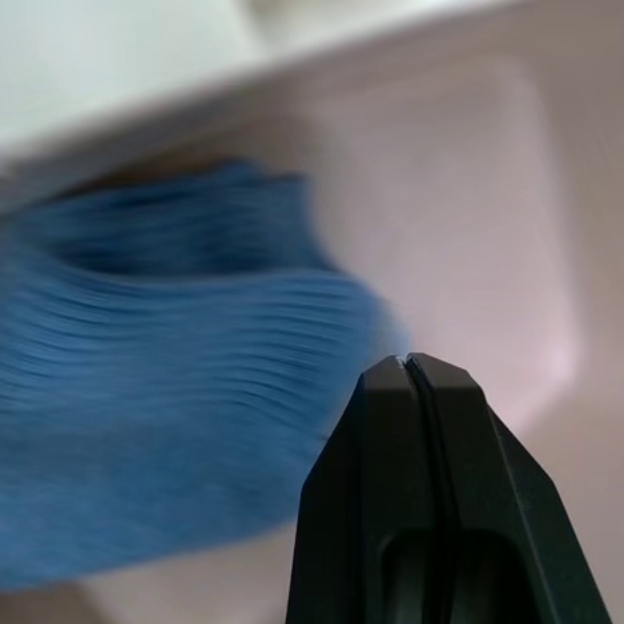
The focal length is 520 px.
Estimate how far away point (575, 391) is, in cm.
22.5
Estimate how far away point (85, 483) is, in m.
0.119
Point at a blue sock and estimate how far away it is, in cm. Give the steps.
Location: (139, 401)
Opposite edges: (115, 189), (196, 548)
Span in the image = √((196 - 115)² + (548 - 189)²) = 368 px
Real span ≈ 9.3 cm
Depth = focal length · real span / span in the image = 520 · 9.3 / 368 = 13.1 cm
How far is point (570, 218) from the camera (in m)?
0.208
